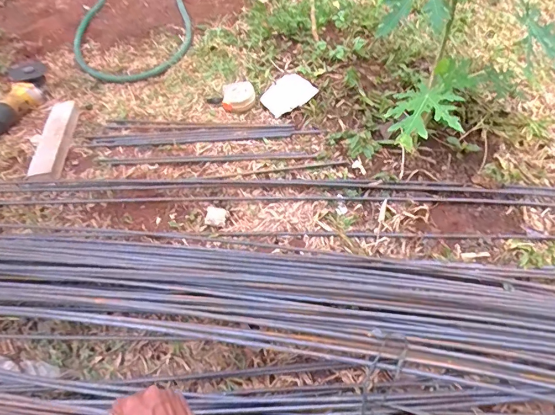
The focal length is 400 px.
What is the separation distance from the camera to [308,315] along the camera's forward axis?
632 mm

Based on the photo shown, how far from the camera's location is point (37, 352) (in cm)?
76.2

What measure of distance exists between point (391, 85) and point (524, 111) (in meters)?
0.310

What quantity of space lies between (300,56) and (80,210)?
26.86 inches

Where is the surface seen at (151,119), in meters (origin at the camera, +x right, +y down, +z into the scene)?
(-0.325, -0.229, 1.054)

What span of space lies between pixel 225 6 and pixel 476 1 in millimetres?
844

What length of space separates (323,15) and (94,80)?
0.745m

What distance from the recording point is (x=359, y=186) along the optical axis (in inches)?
32.63

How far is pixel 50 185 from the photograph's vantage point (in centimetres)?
90.3

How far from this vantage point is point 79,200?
898mm

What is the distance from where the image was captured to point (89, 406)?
25.70 inches

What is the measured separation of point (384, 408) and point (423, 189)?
16.83 inches

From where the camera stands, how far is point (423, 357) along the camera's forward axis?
1.855 feet

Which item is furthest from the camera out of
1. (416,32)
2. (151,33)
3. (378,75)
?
(151,33)

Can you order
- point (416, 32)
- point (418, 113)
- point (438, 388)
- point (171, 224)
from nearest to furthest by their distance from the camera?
1. point (438, 388)
2. point (418, 113)
3. point (171, 224)
4. point (416, 32)

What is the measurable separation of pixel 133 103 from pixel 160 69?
0.521 feet

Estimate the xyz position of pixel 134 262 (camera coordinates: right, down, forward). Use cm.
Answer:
(-26.5, 10.1, 75.8)

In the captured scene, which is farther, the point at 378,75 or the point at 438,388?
the point at 378,75

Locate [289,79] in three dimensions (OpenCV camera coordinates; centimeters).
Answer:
(3.1, -32.9, 102.9)

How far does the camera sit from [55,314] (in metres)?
0.692

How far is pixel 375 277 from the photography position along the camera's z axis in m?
0.693

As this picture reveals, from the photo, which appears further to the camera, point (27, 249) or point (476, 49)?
point (476, 49)
